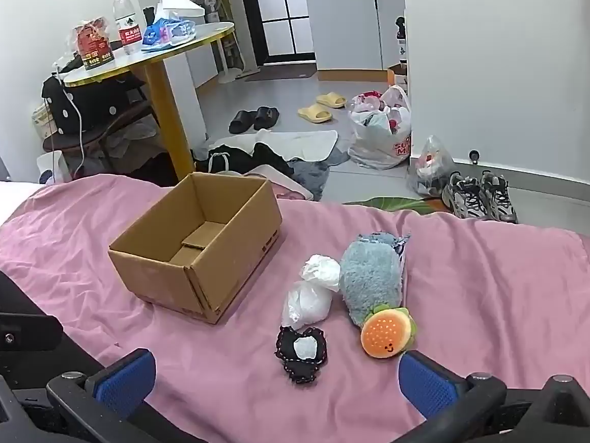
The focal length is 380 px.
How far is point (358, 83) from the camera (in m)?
2.383
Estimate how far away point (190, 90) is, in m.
1.856
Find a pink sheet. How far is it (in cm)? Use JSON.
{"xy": [526, 305], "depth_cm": 39.2}
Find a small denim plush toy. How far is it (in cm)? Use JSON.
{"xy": [373, 261], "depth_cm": 41.2}
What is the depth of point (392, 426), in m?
0.337
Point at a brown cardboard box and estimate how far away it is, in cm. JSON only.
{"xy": [181, 238], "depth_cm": 61.2}
